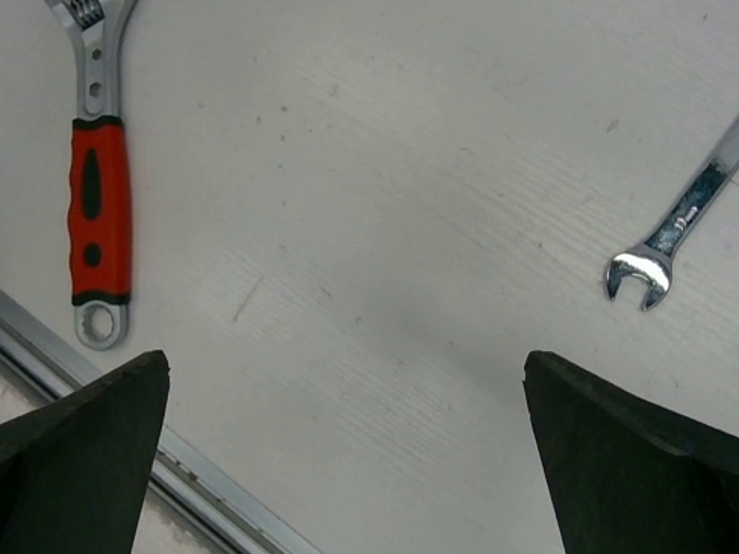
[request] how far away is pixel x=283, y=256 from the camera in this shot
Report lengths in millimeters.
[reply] ~323 mm.
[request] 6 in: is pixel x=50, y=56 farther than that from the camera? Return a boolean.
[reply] True
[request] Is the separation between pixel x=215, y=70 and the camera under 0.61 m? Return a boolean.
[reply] True
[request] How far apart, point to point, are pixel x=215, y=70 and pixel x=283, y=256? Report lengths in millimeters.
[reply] ~113 mm.
